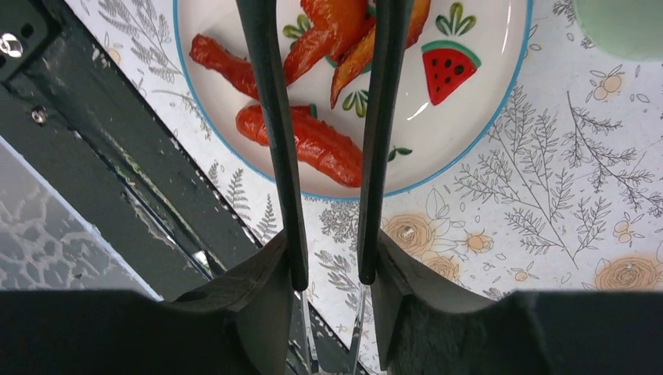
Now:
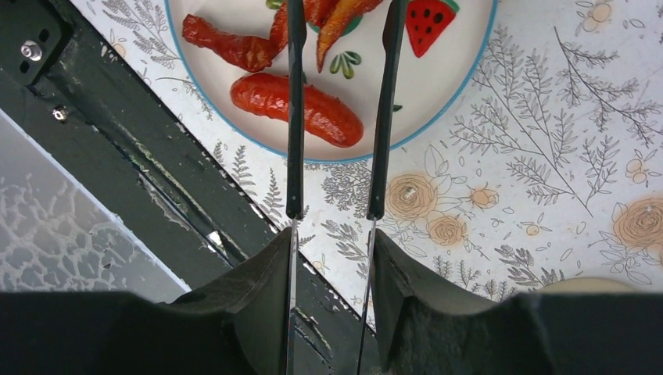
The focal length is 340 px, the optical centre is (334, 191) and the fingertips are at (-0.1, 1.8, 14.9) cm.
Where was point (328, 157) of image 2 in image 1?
[332, 194]
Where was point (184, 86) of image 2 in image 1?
[184, 102]
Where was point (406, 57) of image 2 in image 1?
[422, 103]
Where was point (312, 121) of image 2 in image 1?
[321, 160]
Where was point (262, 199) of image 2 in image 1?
[255, 224]
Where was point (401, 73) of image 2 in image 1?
[416, 117]
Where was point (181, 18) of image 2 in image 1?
[190, 35]
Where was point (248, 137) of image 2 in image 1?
[247, 163]
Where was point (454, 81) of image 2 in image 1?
[468, 134]
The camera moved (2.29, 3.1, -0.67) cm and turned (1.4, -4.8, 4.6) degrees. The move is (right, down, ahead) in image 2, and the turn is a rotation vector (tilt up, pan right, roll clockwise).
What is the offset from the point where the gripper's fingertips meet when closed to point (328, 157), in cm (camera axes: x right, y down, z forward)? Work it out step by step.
Same point in image 1: (332, 194)
Lens distortion: small
Corrected for the turn = (332, 194) rotated by (-1.4, 4.8, -4.6) degrees = (361, 201)
Shift in y = 201 - 157 = 44 px
Pixels from centre = 201 - 191 = 10 px
Depth = (focal length * move down - pixels from centre * move ahead) / shift = (340 * 3.1 - 10 * (-0.67)) / 44 = (1054 - (-6.7)) / 44 = 1060.7 / 44 = 24.1 cm
Right of the camera = (x - centre x) * depth / focal length = (328 - 334) * 24.1 / 340 = -0.4 cm
Down from the camera = (y - centre y) * depth / focal length = (157 - 191) * 24.1 / 340 = -2.4 cm
Offset = (right, down, depth) - fingertips = (-0.4, -2.4, 24.1) - (-0.1, 1.8, 14.9) = (-0.3, -4.2, 9.2) cm
Between the fingers? no
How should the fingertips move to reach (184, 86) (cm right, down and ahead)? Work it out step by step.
Same point in image 1: (184, 102)
Lens distortion: small
Corrected for the turn = (184, 102) rotated by (-1.4, 4.8, -4.6) degrees = (212, 124)
Shift in y = 124 - 86 = 38 px
Pixels from centre = 124 - 191 = -67 px
Depth = (focal length * move down - pixels from centre * move ahead) / shift = (340 * 3.1 - (-67) * (-0.67)) / 38 = (1054 - 44.89) / 38 = 1009.11 / 38 = 26.6 cm
Right of the camera = (x - centre x) * depth / focal length = (184 - 334) * 26.6 / 340 = -11.7 cm
Down from the camera = (y - centre y) * depth / focal length = (86 - 191) * 26.6 / 340 = -8.2 cm
Offset = (right, down, depth) - fingertips = (-11.7, -8.2, 26.6) - (-0.1, 1.8, 14.9) = (-11.6, -10.0, 11.7) cm
Between the fingers? no
